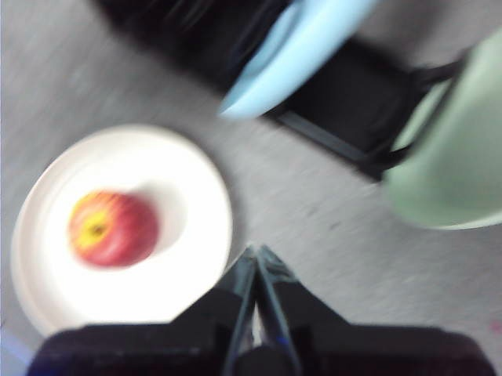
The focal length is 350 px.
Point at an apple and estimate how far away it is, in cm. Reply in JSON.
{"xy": [114, 226], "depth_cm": 28.1}
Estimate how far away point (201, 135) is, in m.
0.365
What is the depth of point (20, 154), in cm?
37.6
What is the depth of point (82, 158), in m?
0.350
